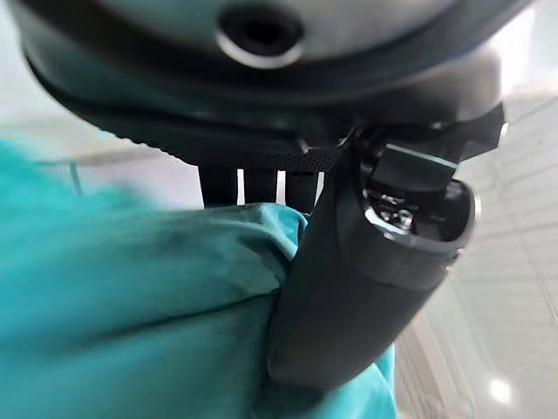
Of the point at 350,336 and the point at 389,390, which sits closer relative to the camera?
the point at 350,336

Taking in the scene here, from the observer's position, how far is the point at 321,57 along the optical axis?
0.046 meters

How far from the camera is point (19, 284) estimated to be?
0.080 metres

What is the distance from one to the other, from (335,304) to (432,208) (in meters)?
0.035

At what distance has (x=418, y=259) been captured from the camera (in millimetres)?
59

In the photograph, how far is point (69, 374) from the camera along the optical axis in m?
0.079

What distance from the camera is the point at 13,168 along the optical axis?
9.7 cm

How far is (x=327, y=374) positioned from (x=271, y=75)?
8.3cm

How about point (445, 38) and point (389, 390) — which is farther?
point (389, 390)

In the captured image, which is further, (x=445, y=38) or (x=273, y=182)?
(x=273, y=182)

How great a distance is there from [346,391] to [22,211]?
123 millimetres

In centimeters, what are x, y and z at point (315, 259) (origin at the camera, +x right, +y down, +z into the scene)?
(0.6, 1.1, 7.2)

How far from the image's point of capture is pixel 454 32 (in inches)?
1.66

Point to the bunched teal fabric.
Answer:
[131, 315]

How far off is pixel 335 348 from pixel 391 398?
0.045m

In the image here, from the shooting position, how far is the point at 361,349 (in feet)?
0.252

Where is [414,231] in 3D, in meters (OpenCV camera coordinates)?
(0.028, 0.003, 0.060)

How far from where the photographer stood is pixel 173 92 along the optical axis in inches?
2.00
